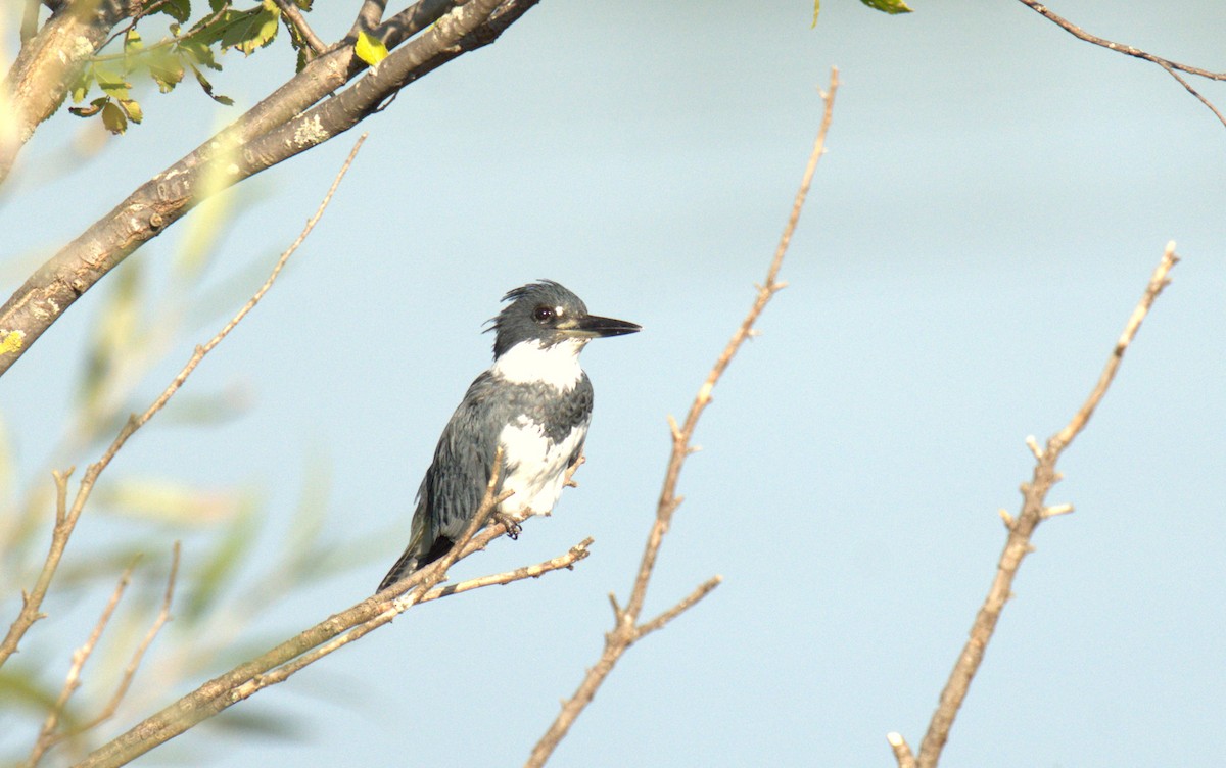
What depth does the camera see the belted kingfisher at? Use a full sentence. Seen from the camera, the belted kingfisher lies at a depth of 127 cm.
